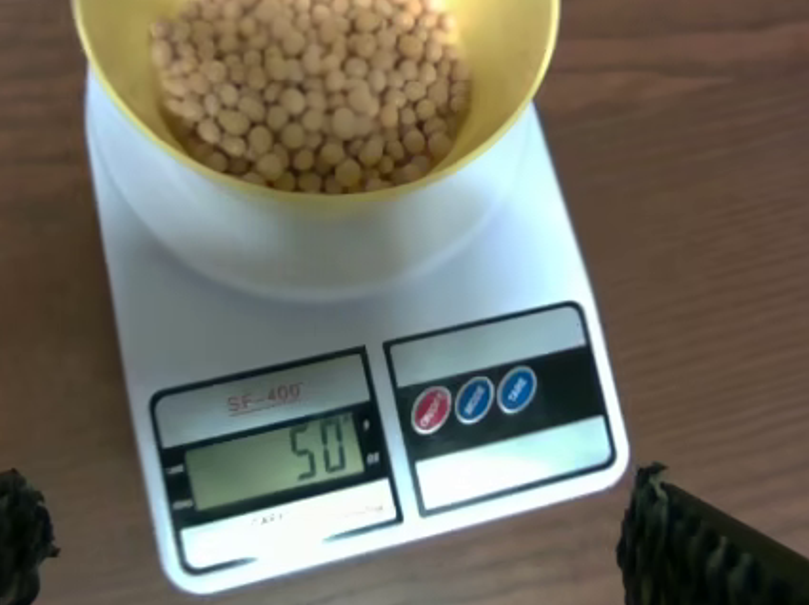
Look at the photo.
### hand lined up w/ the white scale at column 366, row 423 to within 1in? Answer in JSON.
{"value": false}

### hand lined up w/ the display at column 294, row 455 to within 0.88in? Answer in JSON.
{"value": false}

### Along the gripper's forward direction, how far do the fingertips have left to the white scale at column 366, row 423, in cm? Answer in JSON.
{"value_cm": 8.5}

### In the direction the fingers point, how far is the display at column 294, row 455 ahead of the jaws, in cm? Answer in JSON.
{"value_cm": 7.8}

